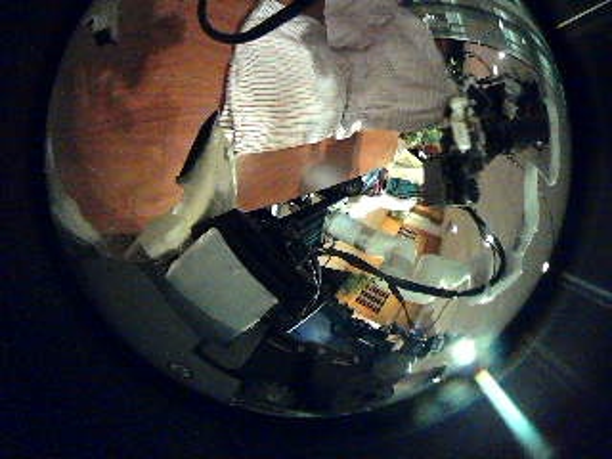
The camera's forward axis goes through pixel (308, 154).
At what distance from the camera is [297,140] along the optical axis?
0.214 m

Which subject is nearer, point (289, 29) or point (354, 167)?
point (289, 29)

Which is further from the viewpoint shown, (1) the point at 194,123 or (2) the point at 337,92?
(2) the point at 337,92

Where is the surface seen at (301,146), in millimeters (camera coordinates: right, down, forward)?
(-12, -15, 248)

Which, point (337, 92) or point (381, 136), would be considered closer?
point (337, 92)

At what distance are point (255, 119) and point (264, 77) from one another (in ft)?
0.165

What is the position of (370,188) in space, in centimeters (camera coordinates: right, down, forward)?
(42.1, 22.9, 92.9)

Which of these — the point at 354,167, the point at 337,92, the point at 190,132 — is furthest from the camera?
the point at 354,167

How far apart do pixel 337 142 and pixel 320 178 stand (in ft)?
0.301

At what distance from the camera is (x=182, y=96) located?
4.36 inches

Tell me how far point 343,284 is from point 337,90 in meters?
0.514

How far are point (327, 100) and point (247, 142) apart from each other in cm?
14.4

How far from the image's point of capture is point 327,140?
299mm

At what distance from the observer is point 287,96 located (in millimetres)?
171

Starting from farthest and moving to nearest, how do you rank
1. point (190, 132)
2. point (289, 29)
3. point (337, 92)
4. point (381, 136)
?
point (381, 136) → point (337, 92) → point (289, 29) → point (190, 132)

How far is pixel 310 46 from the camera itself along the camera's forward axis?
0.186 m

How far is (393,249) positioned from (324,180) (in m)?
0.311

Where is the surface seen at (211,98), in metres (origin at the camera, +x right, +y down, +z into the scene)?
(-0.106, -0.062, 0.133)

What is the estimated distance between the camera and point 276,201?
23.6 cm

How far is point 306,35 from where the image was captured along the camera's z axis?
0.179 metres

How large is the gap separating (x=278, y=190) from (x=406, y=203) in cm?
132.9

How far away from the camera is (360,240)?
410 millimetres

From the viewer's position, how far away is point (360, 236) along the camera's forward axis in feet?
1.365
